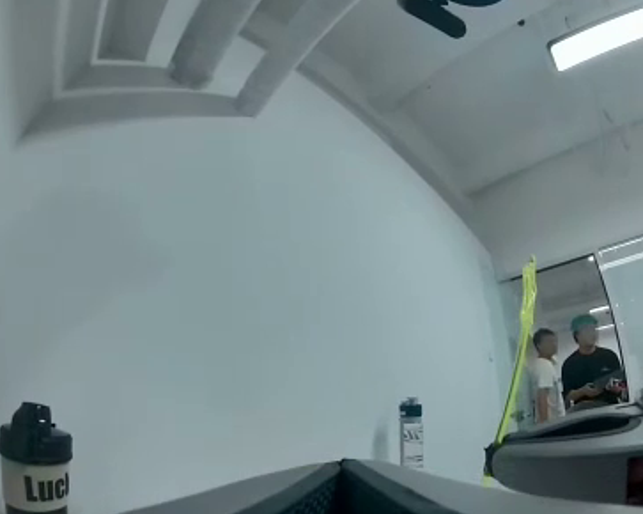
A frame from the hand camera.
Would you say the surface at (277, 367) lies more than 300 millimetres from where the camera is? Yes
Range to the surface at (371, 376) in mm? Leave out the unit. 759
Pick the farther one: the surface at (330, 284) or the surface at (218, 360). surface at (330, 284)
